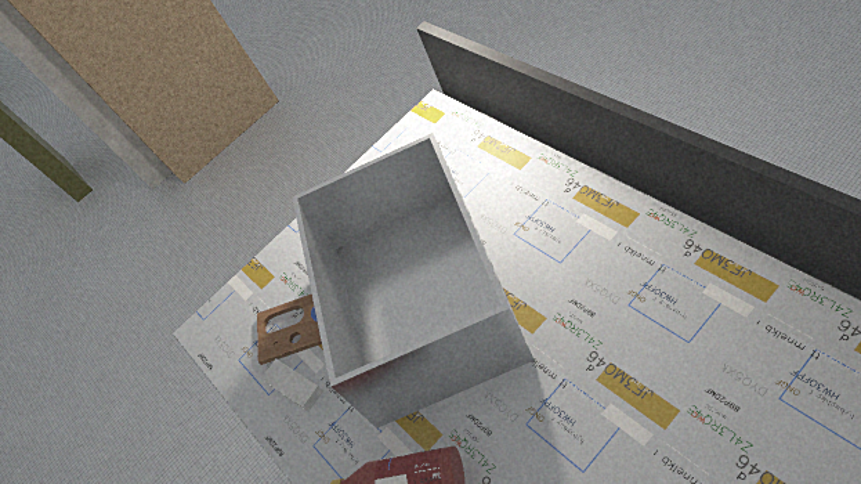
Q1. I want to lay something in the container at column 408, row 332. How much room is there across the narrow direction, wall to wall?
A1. Approx. 21.9 centimetres.

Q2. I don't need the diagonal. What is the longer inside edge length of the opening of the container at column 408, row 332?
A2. Approx. 31.7 centimetres.

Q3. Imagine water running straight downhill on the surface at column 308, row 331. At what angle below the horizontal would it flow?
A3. Approx. 0°.

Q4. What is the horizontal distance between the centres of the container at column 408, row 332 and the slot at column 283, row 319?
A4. Approx. 23.0 centimetres.

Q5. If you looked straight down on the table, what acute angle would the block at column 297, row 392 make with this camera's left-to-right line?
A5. Approx. 36°.

